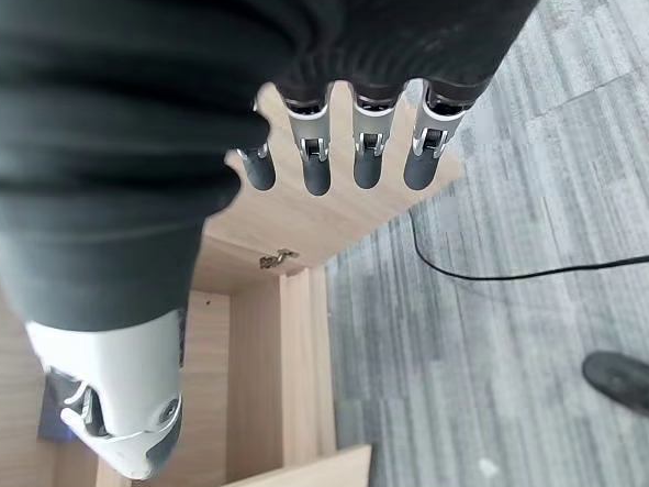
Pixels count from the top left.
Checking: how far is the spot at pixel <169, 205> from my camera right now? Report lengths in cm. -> 6.0
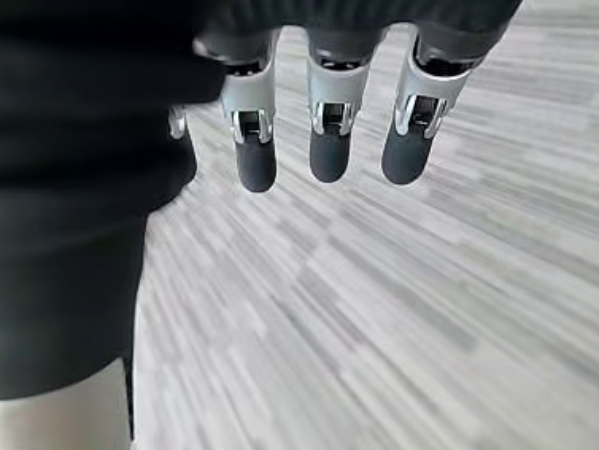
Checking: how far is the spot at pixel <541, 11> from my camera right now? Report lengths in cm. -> 108.6
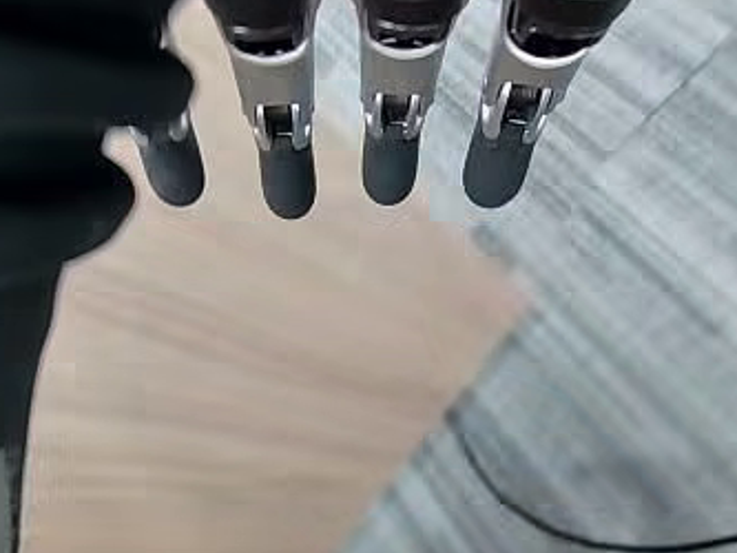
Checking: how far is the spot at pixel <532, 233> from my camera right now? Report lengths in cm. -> 75.7
